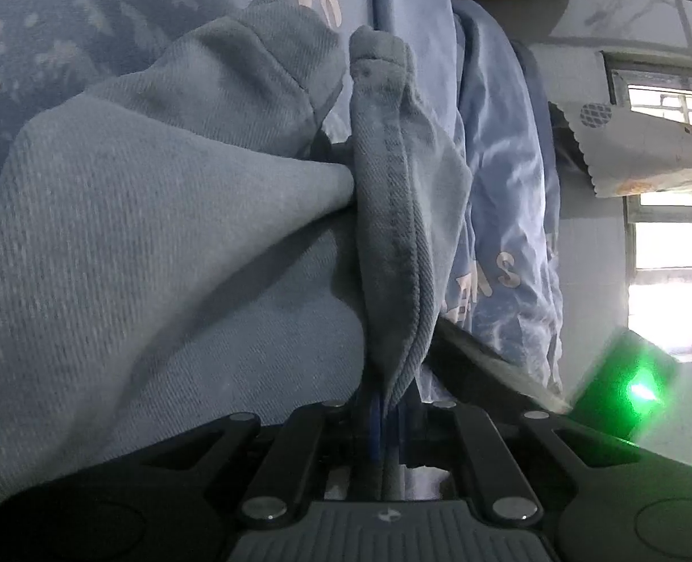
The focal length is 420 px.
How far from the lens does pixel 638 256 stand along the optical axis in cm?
107.0

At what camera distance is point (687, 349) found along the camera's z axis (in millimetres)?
986

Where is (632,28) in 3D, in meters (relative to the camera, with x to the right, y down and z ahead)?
(0.841, -0.775, 0.881)

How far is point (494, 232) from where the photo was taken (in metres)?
0.641

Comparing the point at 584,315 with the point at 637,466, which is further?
the point at 584,315

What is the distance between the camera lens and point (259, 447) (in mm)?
85

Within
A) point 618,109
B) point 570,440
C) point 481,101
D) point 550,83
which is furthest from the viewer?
point 550,83

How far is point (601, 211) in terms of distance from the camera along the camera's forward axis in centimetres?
99.8

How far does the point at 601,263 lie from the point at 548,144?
0.379m

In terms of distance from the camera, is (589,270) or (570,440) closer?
(570,440)

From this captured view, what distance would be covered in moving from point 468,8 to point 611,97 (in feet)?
1.988

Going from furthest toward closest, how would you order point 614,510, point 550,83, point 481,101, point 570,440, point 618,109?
point 550,83, point 618,109, point 481,101, point 570,440, point 614,510

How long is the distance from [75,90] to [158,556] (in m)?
0.094

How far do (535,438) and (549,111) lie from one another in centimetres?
108.0

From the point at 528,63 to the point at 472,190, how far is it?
20.14 inches

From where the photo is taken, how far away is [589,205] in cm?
100.2

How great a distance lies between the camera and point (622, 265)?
3.284ft

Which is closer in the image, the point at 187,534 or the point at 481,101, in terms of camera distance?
the point at 187,534

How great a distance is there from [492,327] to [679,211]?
89.8cm

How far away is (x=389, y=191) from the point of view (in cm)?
11.6

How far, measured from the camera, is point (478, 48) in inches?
24.70

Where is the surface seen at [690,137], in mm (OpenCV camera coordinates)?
(902, -389, 793)

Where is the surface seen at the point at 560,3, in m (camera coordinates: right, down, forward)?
(0.621, -0.838, 0.938)
